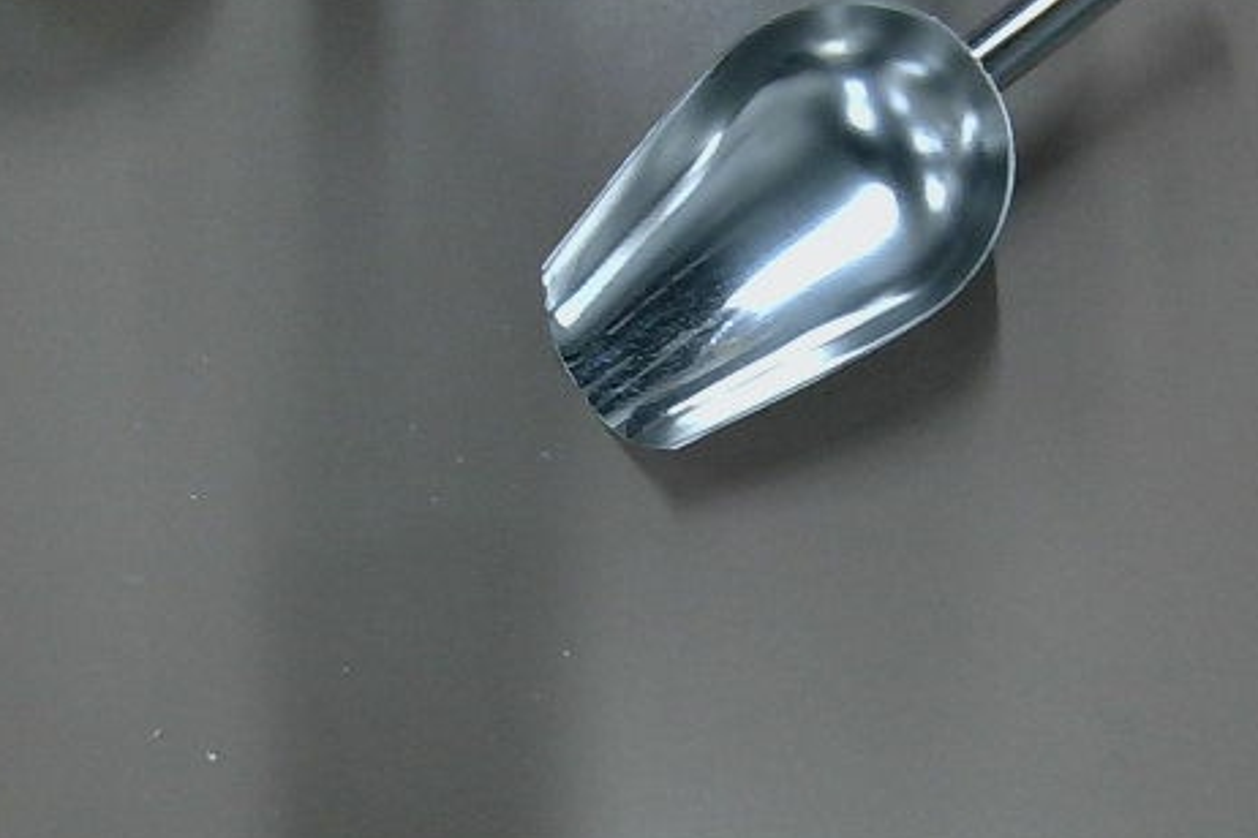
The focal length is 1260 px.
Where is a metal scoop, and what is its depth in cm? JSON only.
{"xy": [820, 194], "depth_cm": 36.0}
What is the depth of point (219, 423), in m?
0.40
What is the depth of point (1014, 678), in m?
0.38
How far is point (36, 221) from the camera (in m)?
0.41
